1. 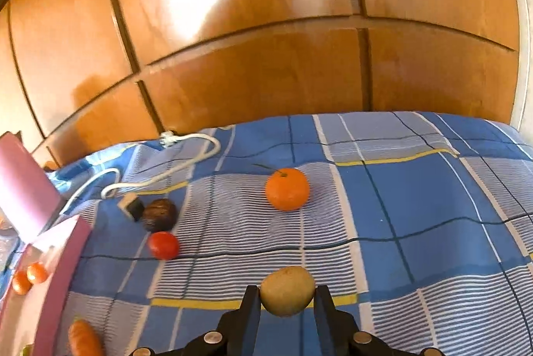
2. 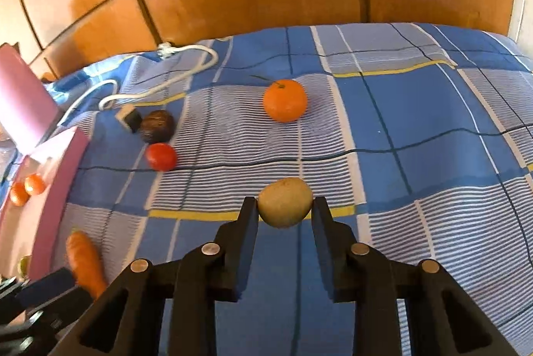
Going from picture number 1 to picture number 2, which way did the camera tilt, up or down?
Down
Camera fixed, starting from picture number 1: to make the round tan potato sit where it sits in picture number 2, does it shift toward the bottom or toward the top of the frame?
Toward the top
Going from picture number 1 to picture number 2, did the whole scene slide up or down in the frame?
Up
